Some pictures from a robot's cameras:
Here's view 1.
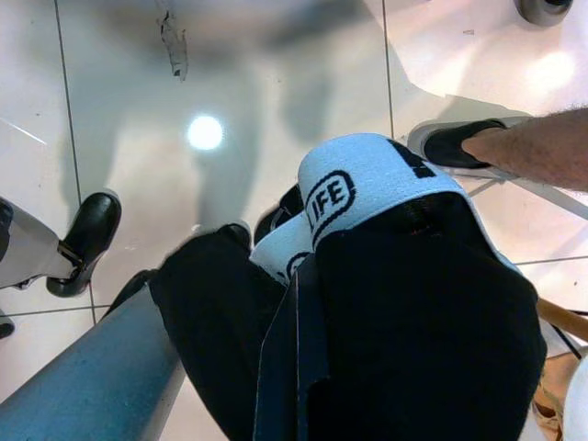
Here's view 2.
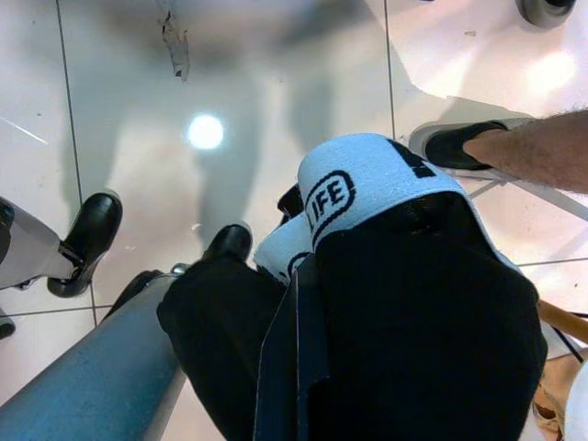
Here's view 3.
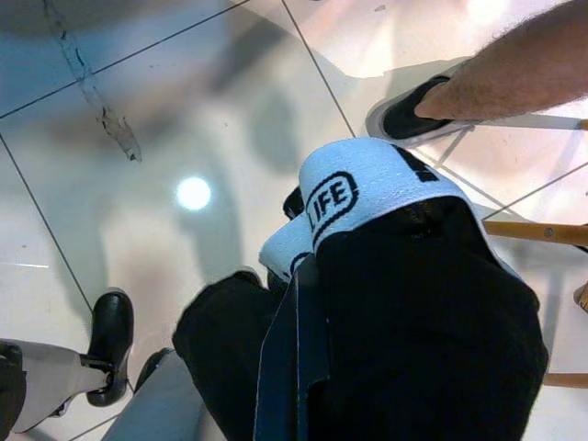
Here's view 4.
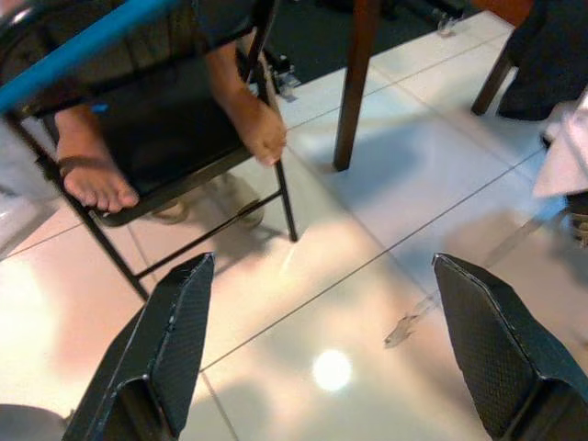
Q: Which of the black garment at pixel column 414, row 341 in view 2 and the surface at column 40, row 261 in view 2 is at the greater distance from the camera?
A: The more distant is the surface at column 40, row 261 in view 2.
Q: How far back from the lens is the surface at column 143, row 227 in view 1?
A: The camera is 68.2 centimetres from the surface at column 143, row 227 in view 1.
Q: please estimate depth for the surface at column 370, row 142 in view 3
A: 13.8 centimetres or so.
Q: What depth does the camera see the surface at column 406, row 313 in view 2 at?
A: Looks like 7.4 centimetres.
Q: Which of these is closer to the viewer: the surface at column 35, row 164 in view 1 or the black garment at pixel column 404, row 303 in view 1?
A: The black garment at pixel column 404, row 303 in view 1 is in front.
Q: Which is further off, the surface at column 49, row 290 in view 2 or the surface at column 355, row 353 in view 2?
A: That's the surface at column 49, row 290 in view 2.
